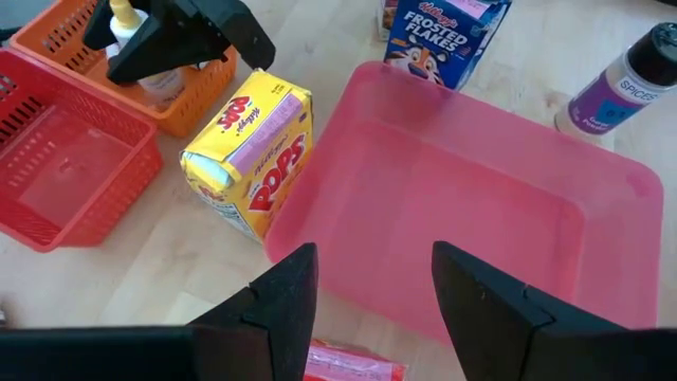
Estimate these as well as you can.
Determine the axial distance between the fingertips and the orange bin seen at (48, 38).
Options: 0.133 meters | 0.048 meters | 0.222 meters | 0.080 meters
0.222 meters
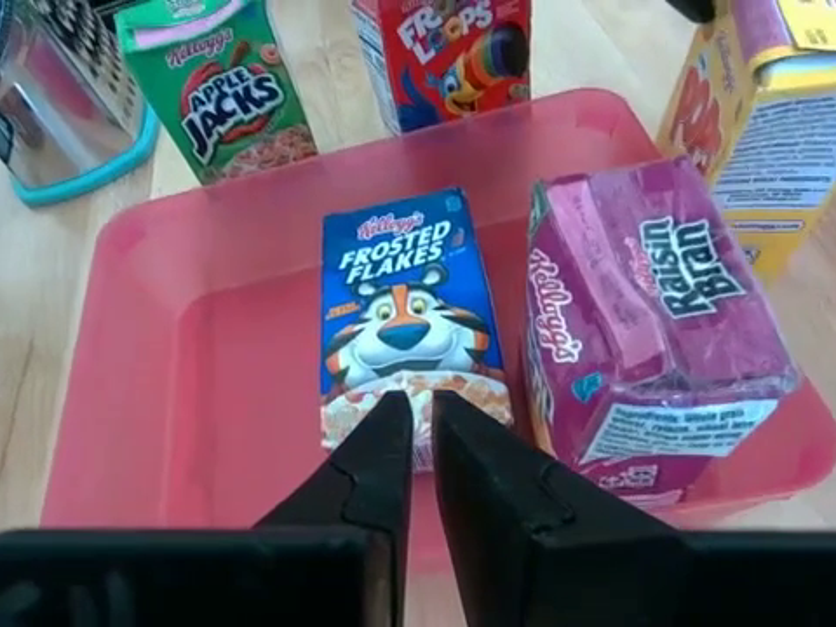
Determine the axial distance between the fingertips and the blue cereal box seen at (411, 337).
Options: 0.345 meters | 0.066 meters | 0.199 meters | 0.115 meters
0.115 meters
